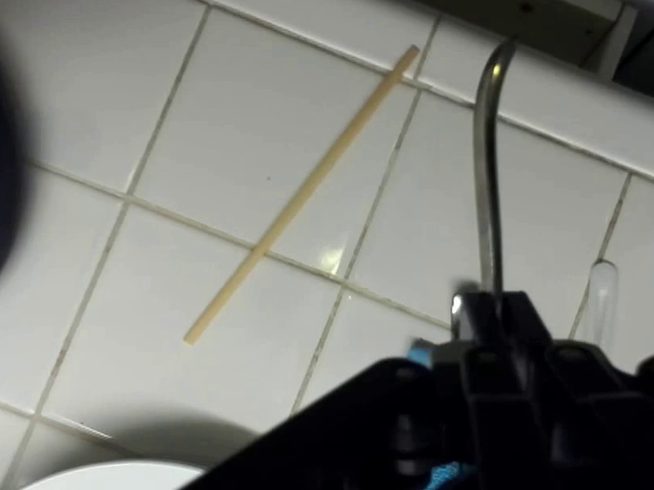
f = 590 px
the worktop at 251,103 distance to camera: 0.29 metres
the spot at pixel 503,120 depth: 0.28 metres
the spot at pixel 192,179 observed depth: 0.29 metres
the spot at pixel 569,273 range from camera: 0.27 metres
